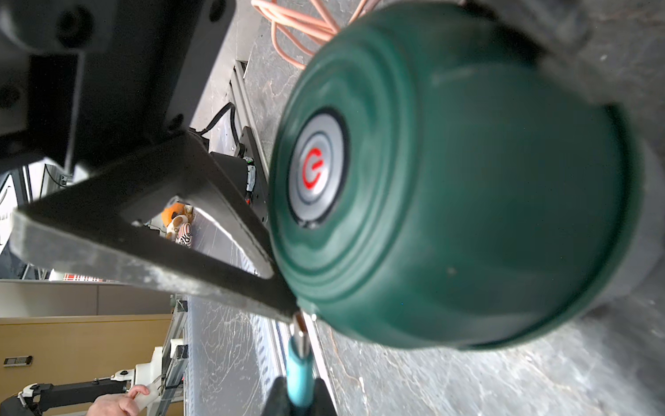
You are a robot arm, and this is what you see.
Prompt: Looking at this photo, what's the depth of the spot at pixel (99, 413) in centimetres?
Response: Approximately 47 centimeters

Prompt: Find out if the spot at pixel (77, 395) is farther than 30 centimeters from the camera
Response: Yes

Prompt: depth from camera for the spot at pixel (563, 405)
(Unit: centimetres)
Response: Approximately 12 centimeters

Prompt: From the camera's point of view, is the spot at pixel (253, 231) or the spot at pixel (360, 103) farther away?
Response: The spot at pixel (253, 231)

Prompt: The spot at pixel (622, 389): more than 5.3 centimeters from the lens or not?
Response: Yes

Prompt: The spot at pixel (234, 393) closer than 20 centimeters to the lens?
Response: No

